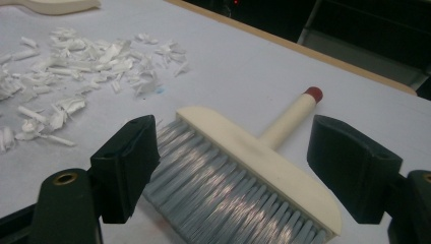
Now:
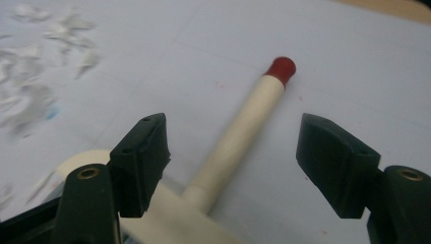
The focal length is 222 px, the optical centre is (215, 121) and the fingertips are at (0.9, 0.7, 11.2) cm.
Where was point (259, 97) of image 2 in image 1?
[300, 105]
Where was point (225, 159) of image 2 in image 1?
[273, 138]
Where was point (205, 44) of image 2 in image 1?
[259, 74]
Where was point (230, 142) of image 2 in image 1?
[276, 130]
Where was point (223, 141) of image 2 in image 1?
[273, 126]
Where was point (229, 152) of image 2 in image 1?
[275, 136]
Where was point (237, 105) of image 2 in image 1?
[282, 111]
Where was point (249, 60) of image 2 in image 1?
[289, 88]
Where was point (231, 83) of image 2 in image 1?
[277, 98]
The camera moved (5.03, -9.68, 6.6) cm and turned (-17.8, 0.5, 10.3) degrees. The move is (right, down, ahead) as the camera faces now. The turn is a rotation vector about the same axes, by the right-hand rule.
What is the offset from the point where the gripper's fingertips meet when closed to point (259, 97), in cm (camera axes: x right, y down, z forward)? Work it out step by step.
Same point in image 1: (300, 105)
Lens distortion: small
Without the rotation = (300, 105) rotated by (17.8, -0.5, -10.3) degrees = (294, 15)
Disparity in y = 15 - 97 = -82 px
Pixels from centre = 15 - 121 = -106 px
Depth = (focal length * move down - pixels from centre * move ahead) / disparity = (222 * (-9.68) - (-106) * 6.6) / (-82) = (-2148.96 - (-699.6)) / (-82) = -1449.36 / (-82) = 17.7 cm
Right of the camera = (x - centre x) * depth / focal length = (259 - 215) * 17.7 / 222 = 3.5 cm
Down from the camera = (y - centre y) * depth / focal length = (97 - 121) * 17.7 / 222 = -1.9 cm
Offset = (right, down, depth) - fingertips = (3.5, -1.9, 17.7) - (0.9, 0.7, 11.2) = (2.6, -2.6, 6.5) cm
Would closing now pinch that exact spot? no
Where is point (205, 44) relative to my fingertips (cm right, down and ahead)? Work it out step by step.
Same point in image 1: (259, 74)
Lens distortion: small
Without the rotation = (259, 74) rotated by (17.8, -0.5, -10.3) degrees = (246, -14)
Disparity in y = -14 - 44 = -58 px
Pixels from centre = -14 - 121 = -135 px
Depth = (focal length * move down - pixels from centre * move ahead) / disparity = (222 * (-9.68) - (-135) * 6.6) / (-58) = (-2148.96 - (-891)) / (-58) = -1257.96 / (-58) = 21.7 cm
Right of the camera = (x - centre x) * depth / focal length = (205 - 215) * 21.7 / 222 = -1.0 cm
Down from the camera = (y - centre y) * depth / focal length = (44 - 121) * 21.7 / 222 = -7.5 cm
Offset = (right, down, depth) - fingertips = (-1.0, -7.5, 21.7) - (0.9, 0.7, 11.2) = (-1.9, -8.2, 10.5) cm
Would closing now pinch that exact spot? no
